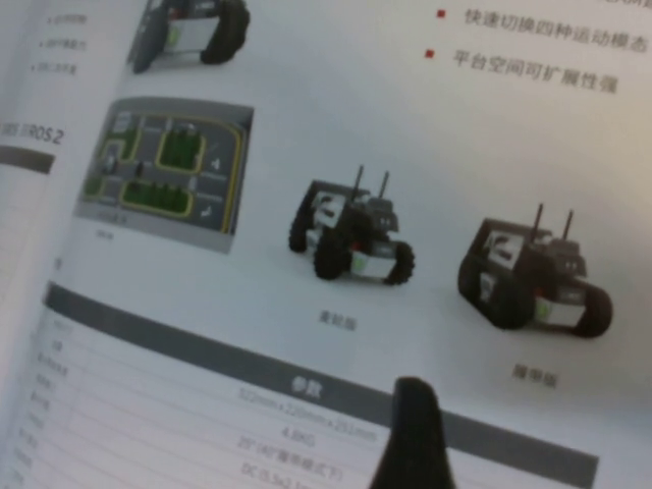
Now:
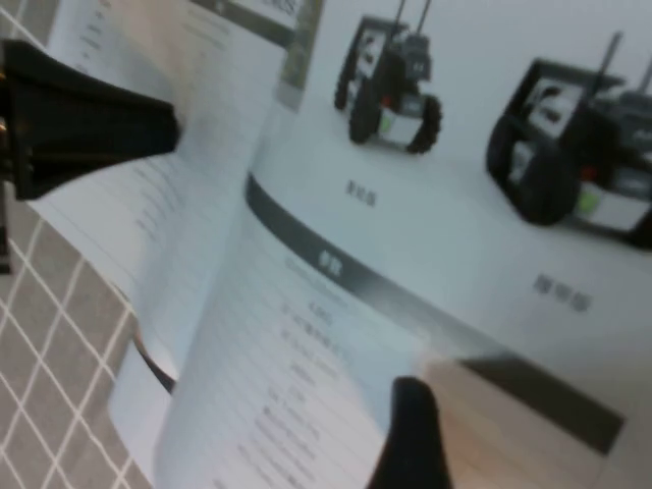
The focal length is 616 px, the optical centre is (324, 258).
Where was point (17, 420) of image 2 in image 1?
out of view
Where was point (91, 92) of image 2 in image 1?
out of view
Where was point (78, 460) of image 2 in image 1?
out of view
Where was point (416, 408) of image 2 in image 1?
on the gripper
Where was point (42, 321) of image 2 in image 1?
out of view
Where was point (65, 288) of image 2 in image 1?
out of view
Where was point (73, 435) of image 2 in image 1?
out of view
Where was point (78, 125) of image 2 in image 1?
out of view
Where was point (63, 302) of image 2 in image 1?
out of view
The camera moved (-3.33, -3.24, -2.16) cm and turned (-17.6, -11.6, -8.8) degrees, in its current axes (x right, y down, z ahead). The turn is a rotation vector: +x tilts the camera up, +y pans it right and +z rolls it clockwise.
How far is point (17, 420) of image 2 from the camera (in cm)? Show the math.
In image 1: out of view, so can't triangulate
Depth by eye ≈ 39.6 cm
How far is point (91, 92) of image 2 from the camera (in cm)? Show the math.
In image 1: out of view, so can't triangulate
Depth by eye ≈ 26.7 cm
